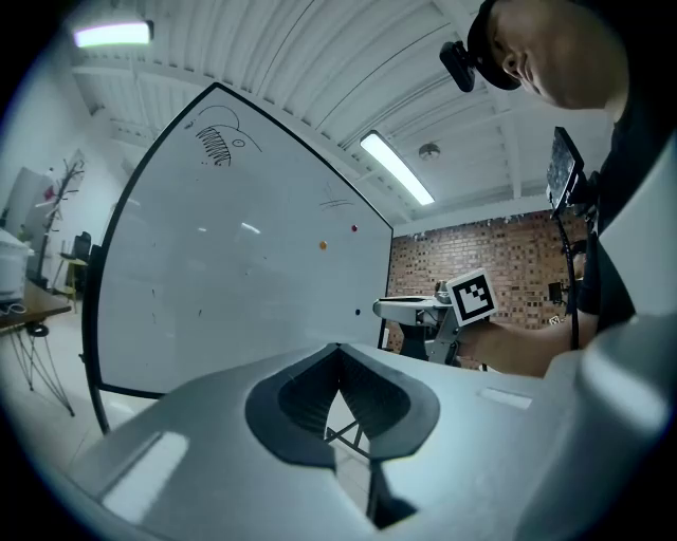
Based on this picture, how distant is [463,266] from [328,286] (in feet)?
6.969

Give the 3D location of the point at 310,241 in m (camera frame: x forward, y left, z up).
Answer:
(0.557, 0.101, 0.095)

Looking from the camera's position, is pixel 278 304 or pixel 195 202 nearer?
pixel 195 202

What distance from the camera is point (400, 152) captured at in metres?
1.598

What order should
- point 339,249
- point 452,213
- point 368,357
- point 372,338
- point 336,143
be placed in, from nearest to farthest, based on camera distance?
1. point 368,357
2. point 339,249
3. point 372,338
4. point 336,143
5. point 452,213

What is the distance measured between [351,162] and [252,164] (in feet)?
5.973

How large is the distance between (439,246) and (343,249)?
2.148 metres

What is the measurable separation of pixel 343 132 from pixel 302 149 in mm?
1457

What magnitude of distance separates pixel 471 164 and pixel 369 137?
1365mm

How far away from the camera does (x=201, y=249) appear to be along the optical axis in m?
0.309

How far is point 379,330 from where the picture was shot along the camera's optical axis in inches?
36.97

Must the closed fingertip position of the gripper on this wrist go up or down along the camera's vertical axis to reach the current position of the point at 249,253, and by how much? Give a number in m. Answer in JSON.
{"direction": "up", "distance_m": 0.095}

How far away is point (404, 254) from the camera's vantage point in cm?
265.1

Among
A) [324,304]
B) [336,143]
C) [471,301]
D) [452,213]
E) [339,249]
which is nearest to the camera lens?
[471,301]

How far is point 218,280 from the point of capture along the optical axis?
13.35 inches

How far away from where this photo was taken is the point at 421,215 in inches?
100.68

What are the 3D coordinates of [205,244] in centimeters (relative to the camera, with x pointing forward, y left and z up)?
(31.6, 31.9, 5.7)

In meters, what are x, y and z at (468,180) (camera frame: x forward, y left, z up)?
(1.636, -1.729, 1.184)

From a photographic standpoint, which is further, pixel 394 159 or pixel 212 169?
pixel 394 159

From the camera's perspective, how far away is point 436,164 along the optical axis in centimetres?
159.7

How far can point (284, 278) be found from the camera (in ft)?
1.570

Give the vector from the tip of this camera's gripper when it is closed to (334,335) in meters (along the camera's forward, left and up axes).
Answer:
(0.532, 0.026, -0.230)

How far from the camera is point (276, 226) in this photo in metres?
0.460

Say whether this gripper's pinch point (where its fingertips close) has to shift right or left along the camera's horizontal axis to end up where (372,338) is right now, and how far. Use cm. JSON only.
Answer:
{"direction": "right", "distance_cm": 19.0}

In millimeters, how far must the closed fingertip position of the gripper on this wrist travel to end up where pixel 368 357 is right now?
31

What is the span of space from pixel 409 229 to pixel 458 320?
2823 millimetres

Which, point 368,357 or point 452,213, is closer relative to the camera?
point 368,357
